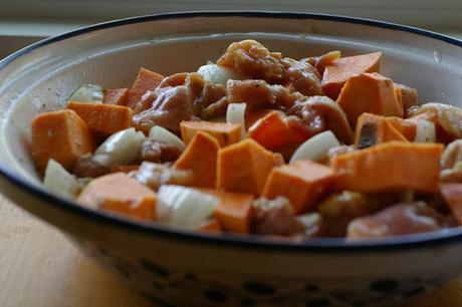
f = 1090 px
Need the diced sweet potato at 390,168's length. 2.0 in.
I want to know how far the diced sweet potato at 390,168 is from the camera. 20.2 in.
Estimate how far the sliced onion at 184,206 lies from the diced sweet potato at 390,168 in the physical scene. 3.9 in.
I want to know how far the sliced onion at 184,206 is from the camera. 19.9 in.
